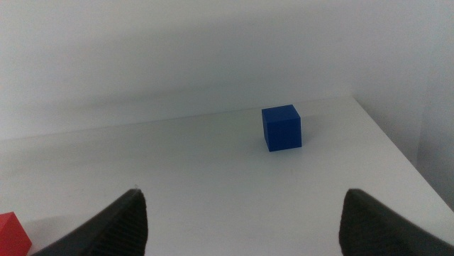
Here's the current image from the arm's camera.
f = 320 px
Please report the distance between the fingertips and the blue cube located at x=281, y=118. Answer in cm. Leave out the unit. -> 36.2
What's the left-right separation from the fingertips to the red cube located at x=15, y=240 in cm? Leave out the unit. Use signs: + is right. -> -23.4
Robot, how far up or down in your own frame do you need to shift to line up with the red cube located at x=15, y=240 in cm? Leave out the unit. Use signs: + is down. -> 16.1
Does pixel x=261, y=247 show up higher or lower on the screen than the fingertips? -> lower
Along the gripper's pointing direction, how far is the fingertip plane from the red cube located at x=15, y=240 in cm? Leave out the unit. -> 17.9
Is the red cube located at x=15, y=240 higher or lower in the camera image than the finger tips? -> lower
